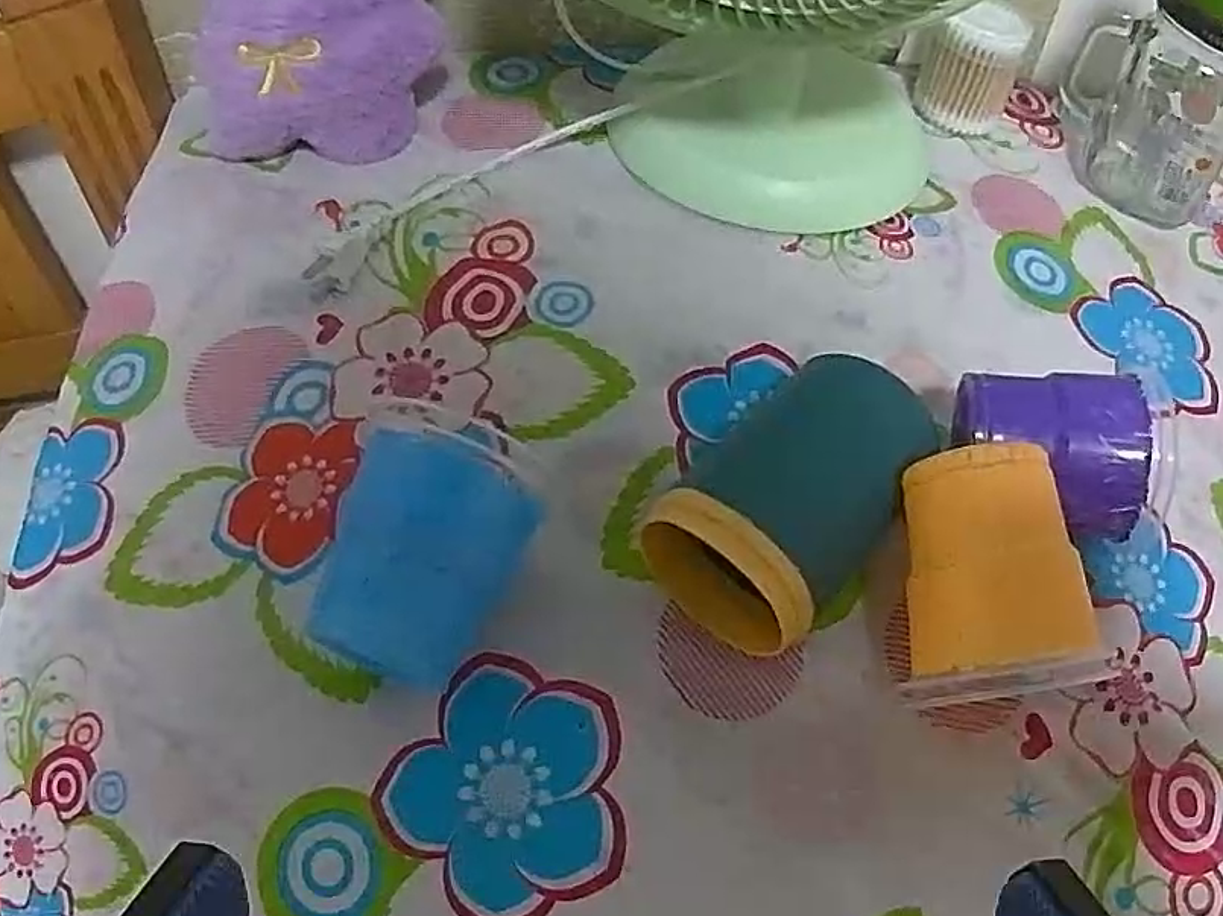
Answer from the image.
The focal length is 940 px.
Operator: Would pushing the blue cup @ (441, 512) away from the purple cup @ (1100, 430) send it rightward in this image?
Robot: no
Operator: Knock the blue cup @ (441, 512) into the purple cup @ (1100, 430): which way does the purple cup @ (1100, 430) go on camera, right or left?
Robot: right
